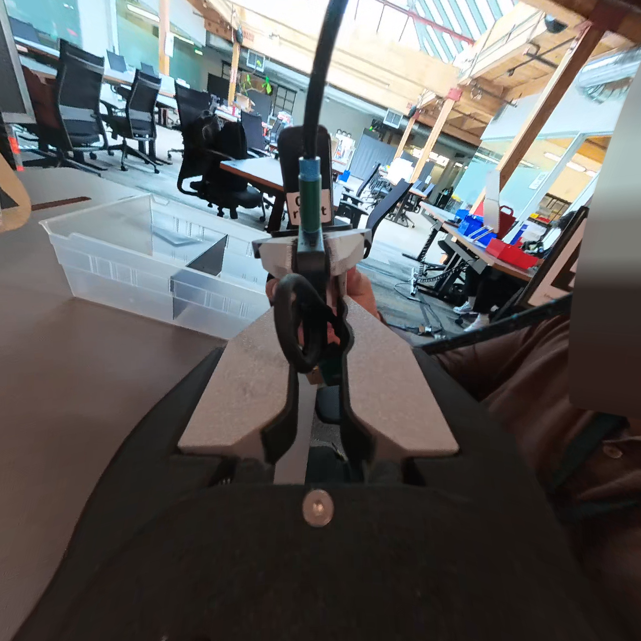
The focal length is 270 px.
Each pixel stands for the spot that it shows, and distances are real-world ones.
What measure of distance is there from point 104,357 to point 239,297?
16.3 cm

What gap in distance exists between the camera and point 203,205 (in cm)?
299.3

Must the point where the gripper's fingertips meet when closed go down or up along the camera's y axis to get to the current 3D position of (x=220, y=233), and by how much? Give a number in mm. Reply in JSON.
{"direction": "up", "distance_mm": 147}

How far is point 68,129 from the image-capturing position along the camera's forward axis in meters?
2.032

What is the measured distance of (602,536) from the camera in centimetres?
21.9

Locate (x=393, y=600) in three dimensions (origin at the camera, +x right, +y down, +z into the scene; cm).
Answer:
(1.1, 4.1, 4.0)

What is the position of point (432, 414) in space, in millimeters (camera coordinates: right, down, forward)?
(30, 25, 72)

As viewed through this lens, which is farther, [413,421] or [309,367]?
[309,367]

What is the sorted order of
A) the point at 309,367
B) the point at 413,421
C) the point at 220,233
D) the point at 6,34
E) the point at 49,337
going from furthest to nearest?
the point at 6,34 → the point at 220,233 → the point at 49,337 → the point at 309,367 → the point at 413,421

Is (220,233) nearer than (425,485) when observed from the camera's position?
No

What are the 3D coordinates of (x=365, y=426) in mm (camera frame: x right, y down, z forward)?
(11, 27, 69)

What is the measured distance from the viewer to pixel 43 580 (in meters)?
0.169

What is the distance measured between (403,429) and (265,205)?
3.863 meters

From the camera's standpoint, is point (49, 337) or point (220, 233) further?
point (220, 233)

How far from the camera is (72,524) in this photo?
193mm

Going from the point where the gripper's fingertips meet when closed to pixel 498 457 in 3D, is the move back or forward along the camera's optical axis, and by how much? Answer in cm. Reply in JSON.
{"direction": "back", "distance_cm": 9.1}

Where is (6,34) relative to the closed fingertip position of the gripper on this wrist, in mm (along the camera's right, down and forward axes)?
(-744, -661, 484)

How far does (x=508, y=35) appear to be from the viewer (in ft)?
14.448

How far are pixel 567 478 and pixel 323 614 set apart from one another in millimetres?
334

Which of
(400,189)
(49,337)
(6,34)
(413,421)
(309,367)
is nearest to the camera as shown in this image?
(413,421)

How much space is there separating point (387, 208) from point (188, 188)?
2.246 metres

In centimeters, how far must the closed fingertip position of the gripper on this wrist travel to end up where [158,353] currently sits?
27.5

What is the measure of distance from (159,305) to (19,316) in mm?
143

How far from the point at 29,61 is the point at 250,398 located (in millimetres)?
3744

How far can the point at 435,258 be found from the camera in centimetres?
425.2

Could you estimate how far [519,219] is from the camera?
4.945 meters

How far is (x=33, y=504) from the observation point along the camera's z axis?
19.5cm
